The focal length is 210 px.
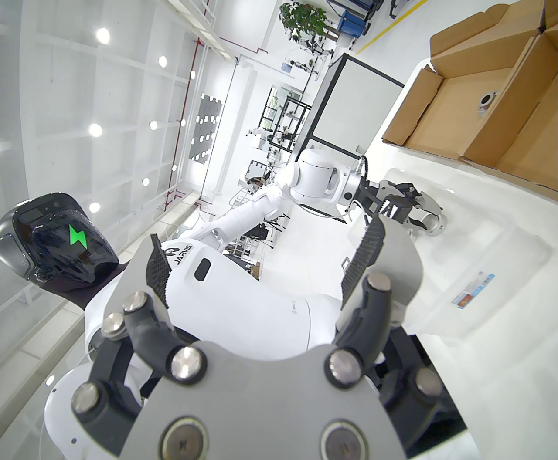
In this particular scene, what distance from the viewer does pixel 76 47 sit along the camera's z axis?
2.710 m

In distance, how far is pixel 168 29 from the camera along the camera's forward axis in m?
4.206

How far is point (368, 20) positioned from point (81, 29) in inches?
192.11

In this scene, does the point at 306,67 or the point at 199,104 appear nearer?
the point at 306,67

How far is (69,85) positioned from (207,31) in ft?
11.282

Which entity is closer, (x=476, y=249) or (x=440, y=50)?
(x=476, y=249)

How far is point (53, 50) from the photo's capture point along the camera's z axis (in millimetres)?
2475

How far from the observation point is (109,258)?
0.492m

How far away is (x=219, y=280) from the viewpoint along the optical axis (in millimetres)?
442

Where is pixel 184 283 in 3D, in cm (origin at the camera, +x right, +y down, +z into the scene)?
(-15.4, 11.2, 39.1)

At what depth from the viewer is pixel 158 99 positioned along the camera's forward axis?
188.31 inches

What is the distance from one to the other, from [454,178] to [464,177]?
23 millimetres

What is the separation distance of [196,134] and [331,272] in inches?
228.31

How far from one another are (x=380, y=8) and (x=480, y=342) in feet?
18.221

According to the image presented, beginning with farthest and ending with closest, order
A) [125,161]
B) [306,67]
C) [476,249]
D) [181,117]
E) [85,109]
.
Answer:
[181,117]
[306,67]
[125,161]
[85,109]
[476,249]

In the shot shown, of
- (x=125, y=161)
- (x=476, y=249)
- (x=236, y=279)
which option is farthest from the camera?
(x=125, y=161)

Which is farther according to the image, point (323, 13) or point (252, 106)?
point (252, 106)

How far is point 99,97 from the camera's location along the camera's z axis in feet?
11.252

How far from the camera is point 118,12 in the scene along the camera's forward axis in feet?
10.055

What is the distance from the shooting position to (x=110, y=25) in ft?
9.985

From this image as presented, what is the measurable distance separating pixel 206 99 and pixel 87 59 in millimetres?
3316

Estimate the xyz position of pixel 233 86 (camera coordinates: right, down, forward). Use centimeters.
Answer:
(-96.6, -387.8, 583.0)

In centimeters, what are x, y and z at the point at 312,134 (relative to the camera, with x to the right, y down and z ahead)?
(22.0, -43.5, 100.6)
